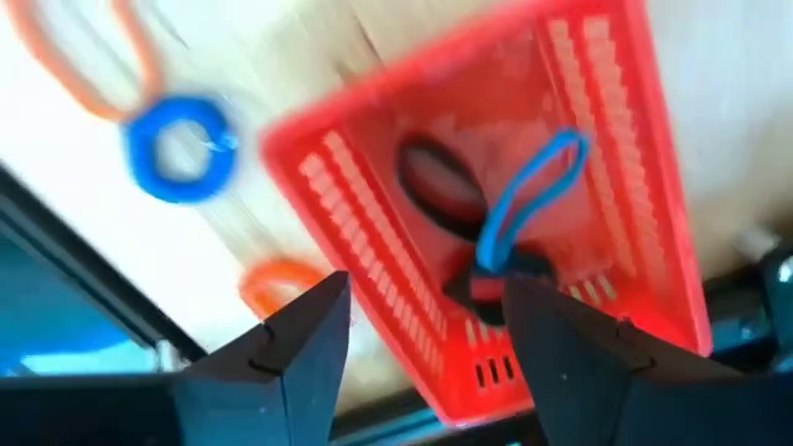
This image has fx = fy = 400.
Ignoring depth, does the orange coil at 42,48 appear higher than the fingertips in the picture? Yes.
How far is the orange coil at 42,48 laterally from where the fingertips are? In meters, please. Left by 0.159 m.
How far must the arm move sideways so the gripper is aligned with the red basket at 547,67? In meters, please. Right by 0.050 m.
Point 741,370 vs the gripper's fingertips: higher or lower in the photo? Lower.
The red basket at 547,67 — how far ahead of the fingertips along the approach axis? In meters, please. 0.075 m.
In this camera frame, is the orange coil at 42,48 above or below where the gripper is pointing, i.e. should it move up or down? Up.
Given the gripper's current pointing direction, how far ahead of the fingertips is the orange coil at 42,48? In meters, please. 0.086 m.
